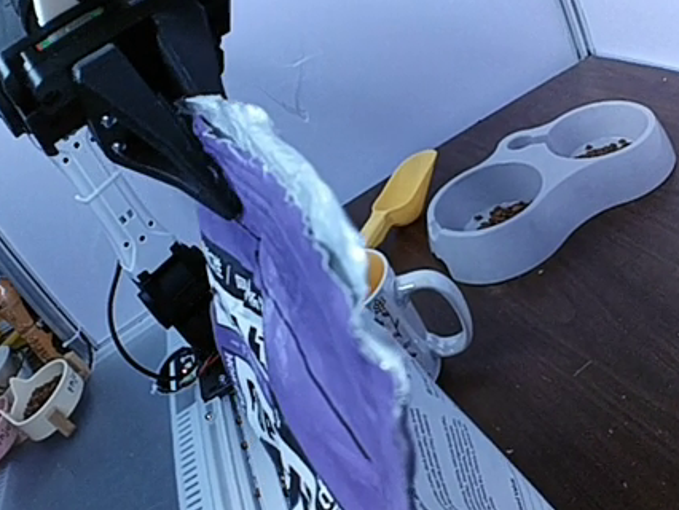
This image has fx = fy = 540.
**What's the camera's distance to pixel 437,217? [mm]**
It's roughly 573 mm from the lens.

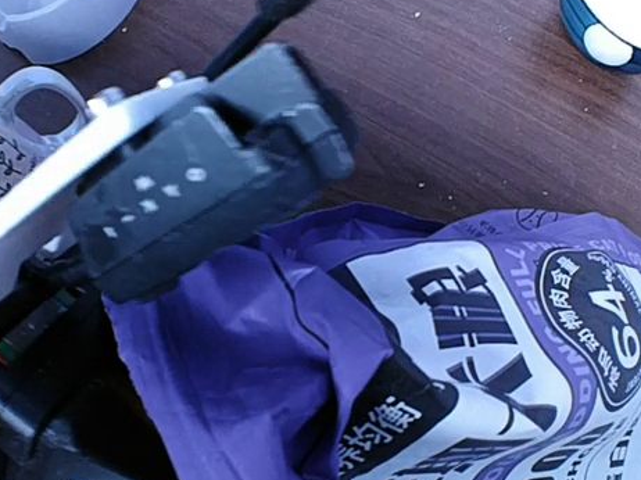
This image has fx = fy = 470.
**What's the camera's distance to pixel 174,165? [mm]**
It's roughly 65 mm from the lens.

